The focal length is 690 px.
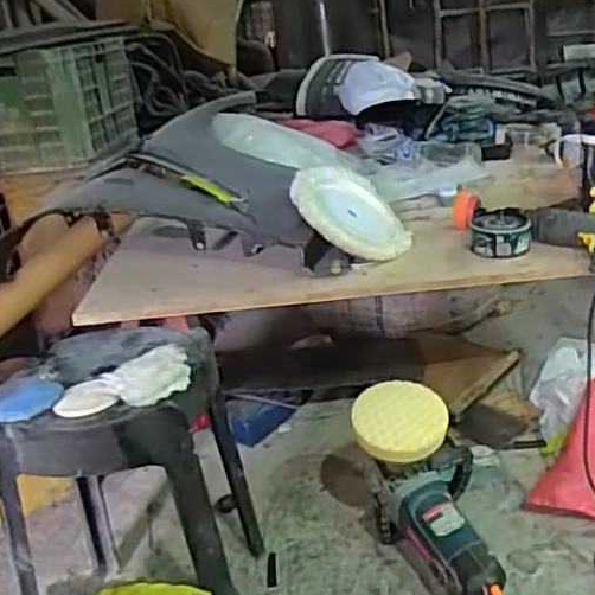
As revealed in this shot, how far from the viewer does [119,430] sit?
0.857 m

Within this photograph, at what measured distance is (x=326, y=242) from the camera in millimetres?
1261

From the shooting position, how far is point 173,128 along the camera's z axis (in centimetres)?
175.9

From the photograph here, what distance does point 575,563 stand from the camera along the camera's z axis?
1.067m

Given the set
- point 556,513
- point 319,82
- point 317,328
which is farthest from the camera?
point 319,82

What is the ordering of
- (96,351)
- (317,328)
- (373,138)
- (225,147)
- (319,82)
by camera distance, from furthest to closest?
(319,82), (373,138), (317,328), (225,147), (96,351)

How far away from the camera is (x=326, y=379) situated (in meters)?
1.516

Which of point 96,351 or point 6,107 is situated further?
point 6,107

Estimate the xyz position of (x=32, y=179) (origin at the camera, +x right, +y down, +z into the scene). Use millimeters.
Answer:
(-674, -312, 1873)

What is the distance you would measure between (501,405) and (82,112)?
128.7cm

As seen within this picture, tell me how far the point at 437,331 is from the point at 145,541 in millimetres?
833

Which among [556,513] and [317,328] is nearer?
[556,513]

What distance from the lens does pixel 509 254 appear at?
4.093 feet

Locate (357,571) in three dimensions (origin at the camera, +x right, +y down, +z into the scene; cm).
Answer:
(10.0, 42.9, 113.8)

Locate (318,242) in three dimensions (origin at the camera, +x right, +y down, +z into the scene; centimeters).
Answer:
(4.0, -10.2, 125.9)

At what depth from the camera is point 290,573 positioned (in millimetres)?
1182

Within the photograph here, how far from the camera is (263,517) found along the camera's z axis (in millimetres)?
1312

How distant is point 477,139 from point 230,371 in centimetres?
94.7

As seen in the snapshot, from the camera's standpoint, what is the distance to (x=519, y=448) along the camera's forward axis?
1.325 meters

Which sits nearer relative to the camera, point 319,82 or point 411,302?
point 411,302

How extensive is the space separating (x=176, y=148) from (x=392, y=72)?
1.196 m

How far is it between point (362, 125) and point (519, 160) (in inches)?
22.09

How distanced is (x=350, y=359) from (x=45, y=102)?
3.282 ft
